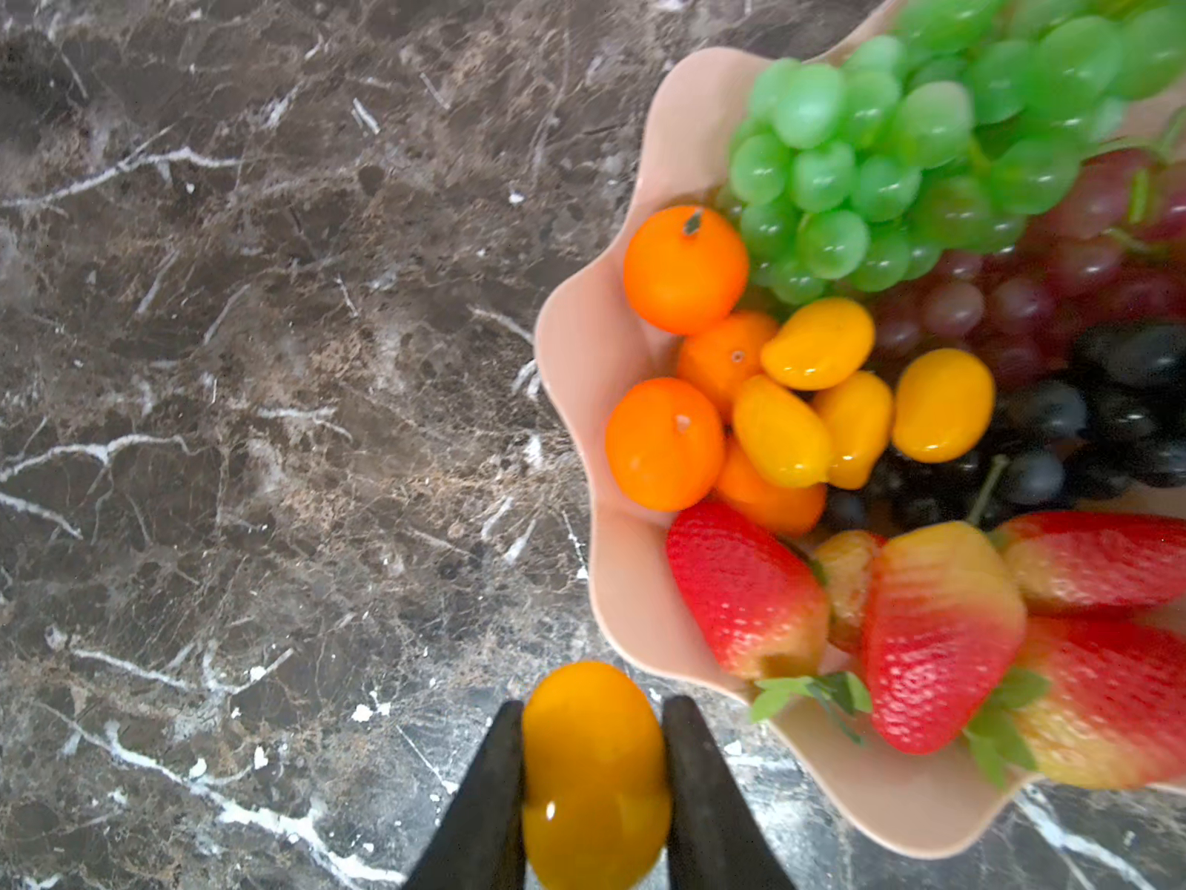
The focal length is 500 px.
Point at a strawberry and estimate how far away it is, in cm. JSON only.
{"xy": [750, 591], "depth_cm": 15.3}
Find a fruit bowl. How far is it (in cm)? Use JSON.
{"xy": [923, 805], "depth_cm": 14.1}
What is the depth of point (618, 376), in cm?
19.1
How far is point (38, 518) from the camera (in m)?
0.298
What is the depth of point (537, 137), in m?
0.255
